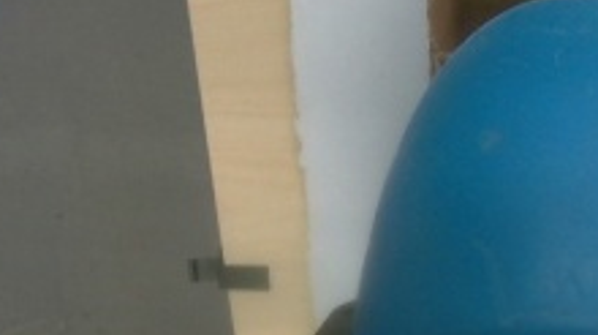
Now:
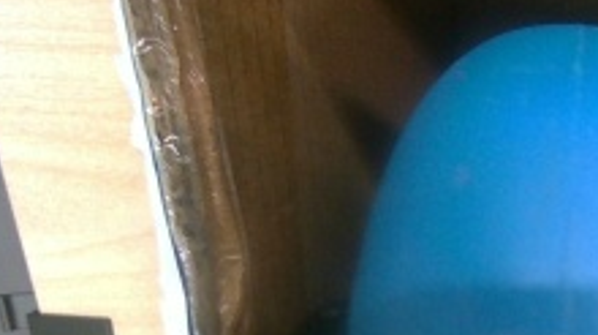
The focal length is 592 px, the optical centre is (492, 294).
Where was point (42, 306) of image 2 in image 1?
[226, 260]
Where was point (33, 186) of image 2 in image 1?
[232, 190]
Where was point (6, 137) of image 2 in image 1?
[220, 163]
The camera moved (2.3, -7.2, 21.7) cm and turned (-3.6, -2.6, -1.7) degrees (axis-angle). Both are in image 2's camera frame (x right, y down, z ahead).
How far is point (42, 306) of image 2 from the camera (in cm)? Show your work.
In image 1: (226, 260)
Lens distortion: too large to triangulate
Depth by eye ≈ 29.0 cm
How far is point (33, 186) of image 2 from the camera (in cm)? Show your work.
In image 1: (232, 190)
Lens distortion: small
Corrected for the turn = (232, 190) rotated by (3.6, 2.6, 1.7) degrees = (264, 146)
Shift in x = 264 - 33 = 231 px
Pixels from centre = 264 - 492 = -228 px
Depth = (focal length · move right - pixels from centre · move ahead) / shift = (592 · 2.3 - (-228) · 21.7) / 231 = (1361.6 - (-4947.6)) / 231 = 6309.2 / 231 = 27.3 cm
